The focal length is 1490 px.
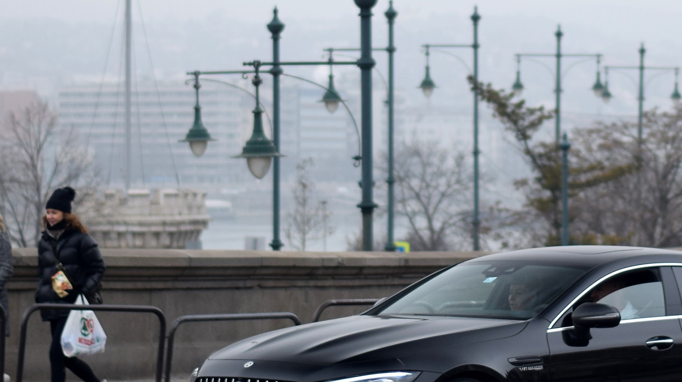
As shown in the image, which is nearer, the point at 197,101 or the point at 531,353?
the point at 531,353

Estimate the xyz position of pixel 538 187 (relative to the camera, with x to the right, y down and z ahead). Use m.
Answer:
(7.74, -0.16, 58.35)

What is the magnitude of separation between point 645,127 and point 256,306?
172 ft

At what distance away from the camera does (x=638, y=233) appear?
60330 millimetres

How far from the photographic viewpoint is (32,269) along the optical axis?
45.3 ft

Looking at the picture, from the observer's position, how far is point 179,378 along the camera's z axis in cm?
1474

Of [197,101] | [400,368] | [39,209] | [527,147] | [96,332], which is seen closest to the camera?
[400,368]

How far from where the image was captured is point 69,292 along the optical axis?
1156 cm

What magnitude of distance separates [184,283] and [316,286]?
1662mm

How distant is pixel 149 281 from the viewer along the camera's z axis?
1454cm

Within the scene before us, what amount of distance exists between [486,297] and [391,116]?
2936 centimetres

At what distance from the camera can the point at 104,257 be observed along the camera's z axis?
14.1 meters

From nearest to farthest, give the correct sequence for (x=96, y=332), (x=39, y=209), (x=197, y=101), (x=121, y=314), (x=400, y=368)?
1. (x=400, y=368)
2. (x=96, y=332)
3. (x=121, y=314)
4. (x=197, y=101)
5. (x=39, y=209)

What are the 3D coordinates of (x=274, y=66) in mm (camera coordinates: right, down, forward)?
(-1145, -2144, 25870)

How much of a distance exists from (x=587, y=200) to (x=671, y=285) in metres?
51.6

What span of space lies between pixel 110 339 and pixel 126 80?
65.2 m

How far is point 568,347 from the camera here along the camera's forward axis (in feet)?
28.5

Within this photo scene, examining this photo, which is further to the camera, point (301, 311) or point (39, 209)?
point (39, 209)

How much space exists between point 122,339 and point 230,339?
3.88 ft

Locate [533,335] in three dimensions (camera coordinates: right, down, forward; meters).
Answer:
(1.12, 0.84, 8.62)

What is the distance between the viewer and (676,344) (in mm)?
9065

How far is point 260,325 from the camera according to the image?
50.8ft

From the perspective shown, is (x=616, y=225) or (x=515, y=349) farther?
(x=616, y=225)
